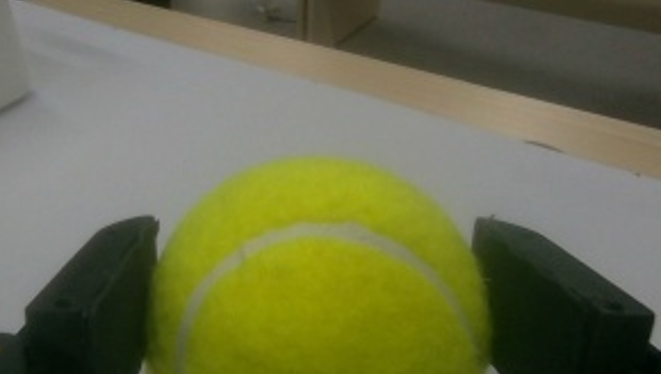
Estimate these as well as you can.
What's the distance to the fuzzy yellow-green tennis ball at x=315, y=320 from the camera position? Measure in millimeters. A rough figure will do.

70

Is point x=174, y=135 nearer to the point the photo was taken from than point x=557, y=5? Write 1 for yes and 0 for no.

1

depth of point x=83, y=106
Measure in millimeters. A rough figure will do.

317

